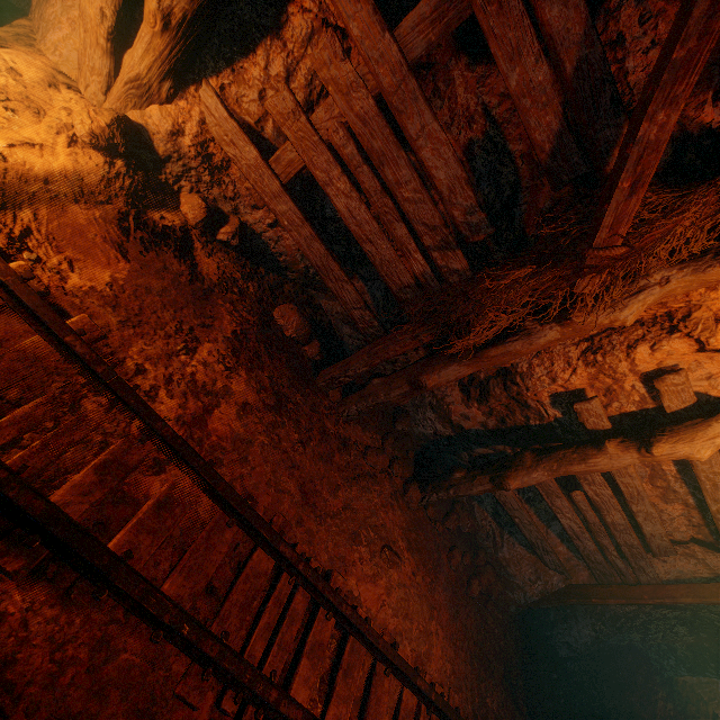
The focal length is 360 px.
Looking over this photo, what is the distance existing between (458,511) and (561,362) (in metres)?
2.81

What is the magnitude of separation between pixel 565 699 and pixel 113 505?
23.5 feet

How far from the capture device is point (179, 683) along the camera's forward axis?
79.7 inches

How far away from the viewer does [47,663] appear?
1.64 meters

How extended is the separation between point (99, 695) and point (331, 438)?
244 cm

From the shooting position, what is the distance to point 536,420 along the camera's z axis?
4242 mm

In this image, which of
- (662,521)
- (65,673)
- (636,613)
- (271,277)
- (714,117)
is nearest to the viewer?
(65,673)

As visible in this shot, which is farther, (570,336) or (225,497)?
(570,336)

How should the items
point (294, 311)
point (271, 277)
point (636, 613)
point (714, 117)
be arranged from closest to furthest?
point (714, 117)
point (294, 311)
point (271, 277)
point (636, 613)

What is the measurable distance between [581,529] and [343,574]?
128 inches

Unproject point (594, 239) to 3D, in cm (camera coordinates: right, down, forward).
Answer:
(159, -82, 244)

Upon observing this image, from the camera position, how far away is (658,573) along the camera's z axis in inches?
188

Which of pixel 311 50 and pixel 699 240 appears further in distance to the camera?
pixel 311 50

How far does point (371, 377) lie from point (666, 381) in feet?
8.96

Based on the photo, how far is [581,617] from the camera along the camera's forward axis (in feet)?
18.8

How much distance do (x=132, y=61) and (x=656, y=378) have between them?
5.05m

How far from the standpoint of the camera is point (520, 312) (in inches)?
114

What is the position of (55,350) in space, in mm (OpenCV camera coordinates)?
(-1819, -57, 2152)

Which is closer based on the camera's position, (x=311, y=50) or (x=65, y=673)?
(x=65, y=673)

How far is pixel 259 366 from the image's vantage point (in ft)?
10.9

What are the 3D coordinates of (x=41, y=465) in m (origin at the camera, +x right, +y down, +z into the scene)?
(-1.70, 0.56, 1.92)

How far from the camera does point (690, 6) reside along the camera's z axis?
70.5 inches

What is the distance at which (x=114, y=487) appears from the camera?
2125 mm
